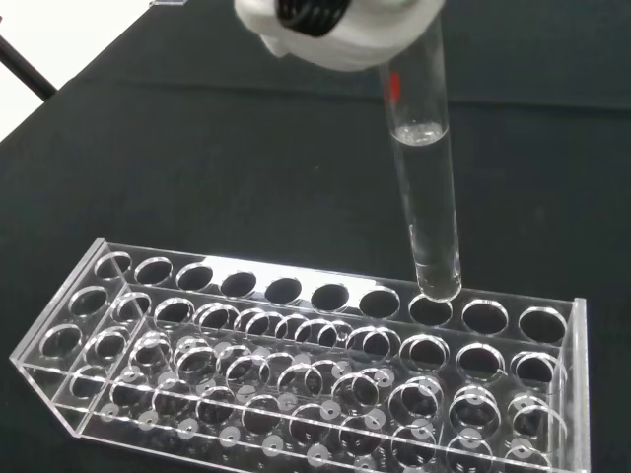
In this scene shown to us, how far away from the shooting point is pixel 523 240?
38.8 cm

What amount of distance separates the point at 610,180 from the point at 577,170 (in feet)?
0.074

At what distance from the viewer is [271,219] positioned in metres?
0.431

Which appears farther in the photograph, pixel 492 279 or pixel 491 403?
pixel 492 279

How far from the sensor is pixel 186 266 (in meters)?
0.309

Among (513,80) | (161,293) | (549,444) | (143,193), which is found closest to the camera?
(549,444)

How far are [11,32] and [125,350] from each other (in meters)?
0.463

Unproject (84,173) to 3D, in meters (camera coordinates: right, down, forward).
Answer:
(-0.192, -0.052, 0.498)

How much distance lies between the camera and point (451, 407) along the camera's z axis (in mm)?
257

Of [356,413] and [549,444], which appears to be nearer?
[549,444]

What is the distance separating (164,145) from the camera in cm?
51.4

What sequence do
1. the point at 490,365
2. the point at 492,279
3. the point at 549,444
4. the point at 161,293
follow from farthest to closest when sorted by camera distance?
the point at 492,279, the point at 161,293, the point at 490,365, the point at 549,444

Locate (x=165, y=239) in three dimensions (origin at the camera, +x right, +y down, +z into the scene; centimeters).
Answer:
(-10.9, 0.2, 42.9)

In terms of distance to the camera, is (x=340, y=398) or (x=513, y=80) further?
(x=513, y=80)

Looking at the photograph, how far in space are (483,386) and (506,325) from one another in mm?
28

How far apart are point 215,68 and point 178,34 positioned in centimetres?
9.7

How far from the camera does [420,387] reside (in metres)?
0.261

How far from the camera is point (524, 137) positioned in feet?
1.523

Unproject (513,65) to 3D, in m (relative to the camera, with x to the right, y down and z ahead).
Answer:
(0.173, -0.153, 0.540)

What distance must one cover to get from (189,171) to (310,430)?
263mm

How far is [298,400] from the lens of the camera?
10.90 inches

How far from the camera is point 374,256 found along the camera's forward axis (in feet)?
1.290

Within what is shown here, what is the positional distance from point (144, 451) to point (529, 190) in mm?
297
